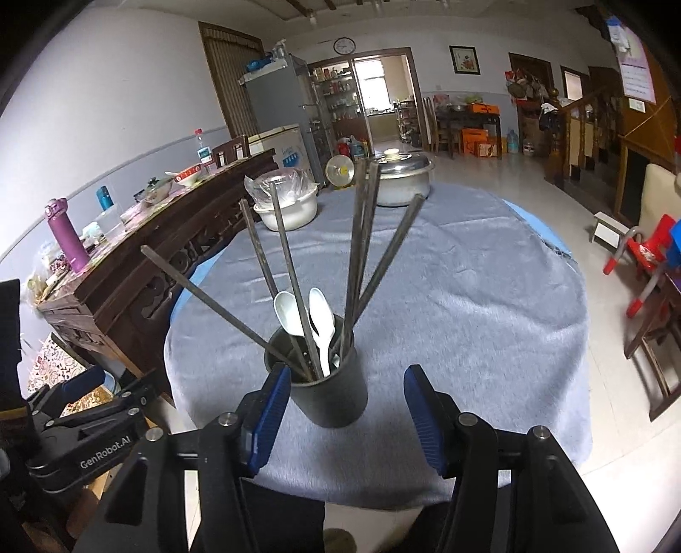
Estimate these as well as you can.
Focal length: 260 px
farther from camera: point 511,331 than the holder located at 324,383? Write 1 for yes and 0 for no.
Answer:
1
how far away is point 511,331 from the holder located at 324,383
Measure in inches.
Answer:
9.9 inches
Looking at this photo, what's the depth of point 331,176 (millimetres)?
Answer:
2567 millimetres
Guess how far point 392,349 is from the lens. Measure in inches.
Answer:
12.4 inches
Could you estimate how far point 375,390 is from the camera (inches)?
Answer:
11.0 inches
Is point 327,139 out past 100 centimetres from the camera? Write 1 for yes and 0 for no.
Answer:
1
